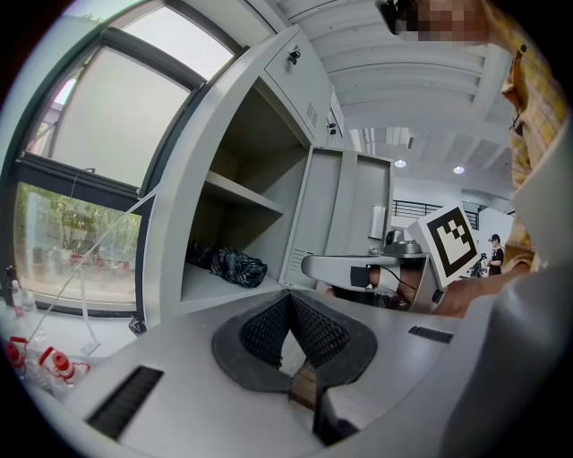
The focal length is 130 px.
Question: What's the distance from my viewpoint to the dark folded umbrella @ 229,265?
A. 462mm
B. 279mm
Answer: B. 279mm

Question: quick q: the spot at 206,216 farther from cam than the spot at 407,205?
A. No
B. Yes
Answer: A. No

Question: What is the distance between the camera and the spot at 356,316?
A. 190mm
B. 111mm
C. 323mm
D. 65mm
Answer: D. 65mm

Question: Can you tell how much farther the camera is from the spot at 263,288 than from the spot at 405,246?
A. 838mm
B. 515mm
C. 194mm
D. 316mm
Answer: C. 194mm

Question: The spot at 369,302 or the spot at 218,284: which one is nearer the camera?
A. the spot at 218,284
B. the spot at 369,302
Answer: B. the spot at 369,302

